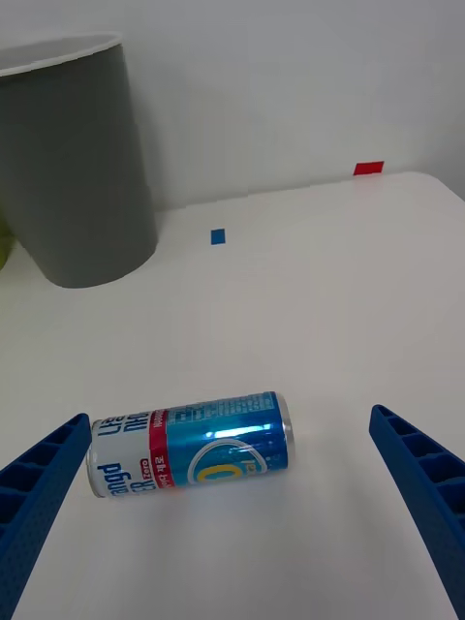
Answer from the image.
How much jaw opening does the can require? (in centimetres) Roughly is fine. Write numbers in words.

five centimetres

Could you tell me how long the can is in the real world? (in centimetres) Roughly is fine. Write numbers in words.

thirteen centimetres

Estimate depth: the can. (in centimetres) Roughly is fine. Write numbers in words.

twenty-four centimetres

